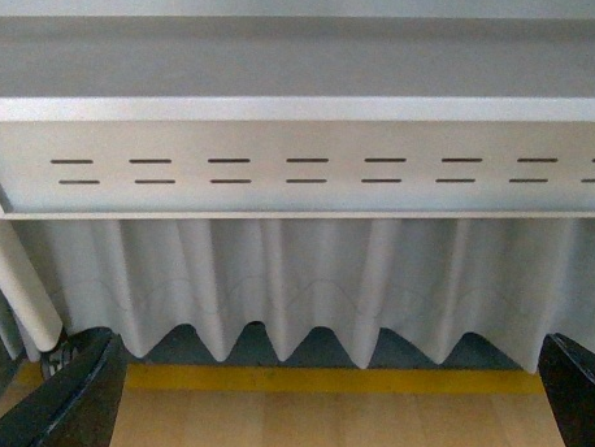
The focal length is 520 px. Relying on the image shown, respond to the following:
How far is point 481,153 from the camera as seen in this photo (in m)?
0.613

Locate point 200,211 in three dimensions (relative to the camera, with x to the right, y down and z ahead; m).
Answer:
(-0.121, -0.015, 0.645)

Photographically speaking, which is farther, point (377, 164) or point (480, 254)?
point (480, 254)

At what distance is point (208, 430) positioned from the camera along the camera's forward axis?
2.486 feet

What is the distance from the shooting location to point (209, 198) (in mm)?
635

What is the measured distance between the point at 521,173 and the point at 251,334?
50.3 cm

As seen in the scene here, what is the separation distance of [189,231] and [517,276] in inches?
19.06

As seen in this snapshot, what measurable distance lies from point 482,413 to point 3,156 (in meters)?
0.746

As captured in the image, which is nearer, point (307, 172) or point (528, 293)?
point (307, 172)

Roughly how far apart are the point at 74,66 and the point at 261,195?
0.872 feet

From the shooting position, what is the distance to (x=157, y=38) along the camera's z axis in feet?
1.712

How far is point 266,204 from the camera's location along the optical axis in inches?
25.56

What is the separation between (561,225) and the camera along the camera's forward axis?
2.246 feet

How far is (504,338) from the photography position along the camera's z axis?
2.715ft

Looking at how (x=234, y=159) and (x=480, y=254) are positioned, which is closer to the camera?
(x=234, y=159)

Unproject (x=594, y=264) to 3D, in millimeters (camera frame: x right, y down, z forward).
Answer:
(424, 59, 753)

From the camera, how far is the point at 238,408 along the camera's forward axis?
0.794m

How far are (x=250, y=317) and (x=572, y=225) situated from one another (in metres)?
0.476

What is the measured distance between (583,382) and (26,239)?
2.524 ft

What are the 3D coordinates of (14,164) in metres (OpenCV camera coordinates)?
(-0.317, -0.066, 0.567)

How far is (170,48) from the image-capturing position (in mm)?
495
